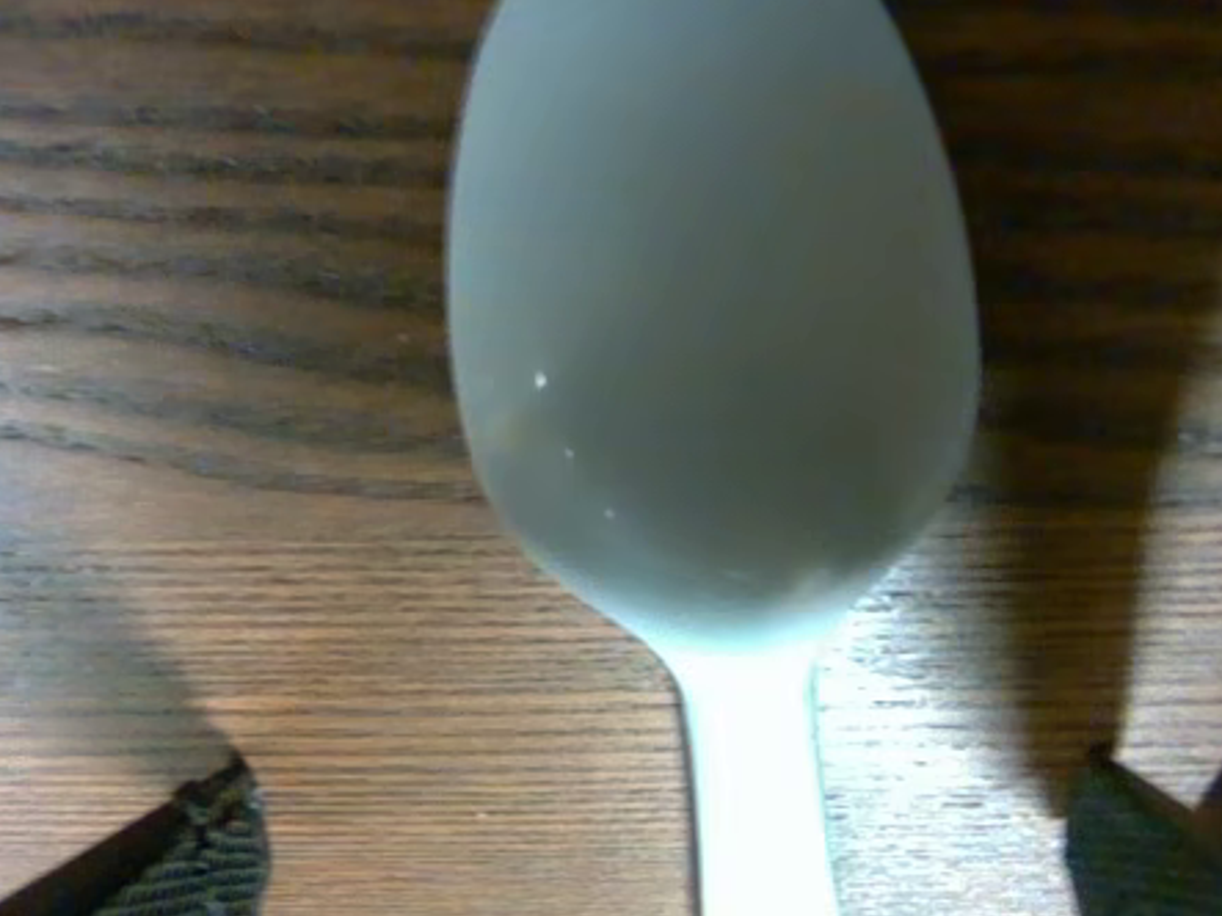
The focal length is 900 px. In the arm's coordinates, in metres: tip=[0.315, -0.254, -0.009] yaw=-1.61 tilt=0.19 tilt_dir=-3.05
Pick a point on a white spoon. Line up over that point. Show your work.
White spoon: at (713, 282)
Where the gripper would land: (638, 808)
Error right in the picture ≈ 0.004 m
Error up in the picture ≈ 0.062 m
Picture right, in the arm's axes = (cos(yaw), sin(yaw)) = (cos(-1.61), sin(-1.61)) = (-0.039, -0.999)
Picture up, in the arm's axes = (-sin(yaw), cos(yaw)) = (0.999, -0.039)
Move = error right × picture right + error up × picture up = 0.004 × (-0.039, -0.999) + 0.062 × (0.999, -0.039) = (0.062, -0.006) m
Target = tip + move = (0.315, -0.254) + (0.062, -0.006) = (0.377, -0.260) m
Distance to move = √(0.062² + (-0.006)²) = 0.062 m
Lined up before moving (within 0.02 m)? 0.062 ≥ 0.02, so no
